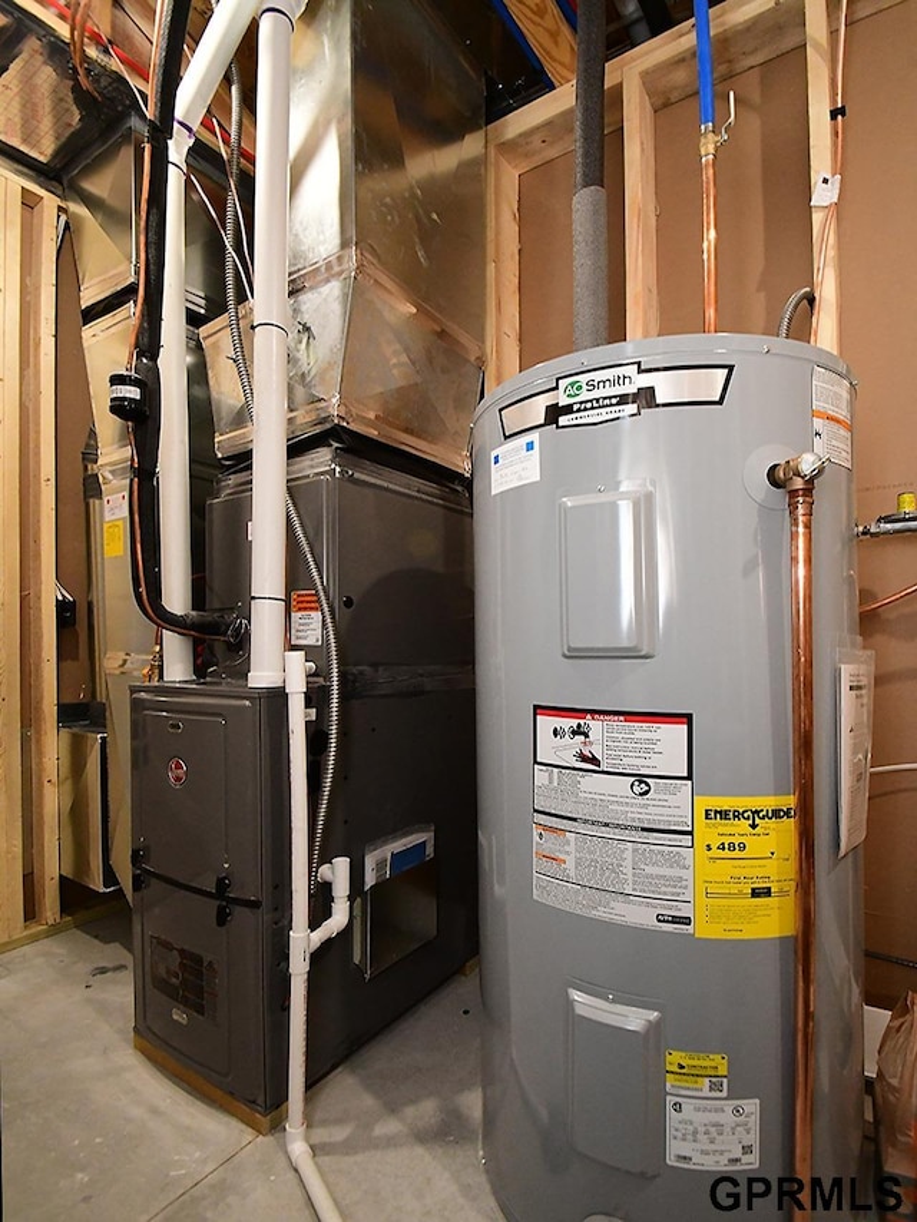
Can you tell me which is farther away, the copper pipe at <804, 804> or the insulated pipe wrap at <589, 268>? insulated pipe wrap
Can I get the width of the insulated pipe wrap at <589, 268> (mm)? 60
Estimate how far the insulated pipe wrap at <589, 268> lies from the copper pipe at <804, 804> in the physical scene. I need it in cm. 97.7
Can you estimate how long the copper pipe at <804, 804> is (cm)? 87.3
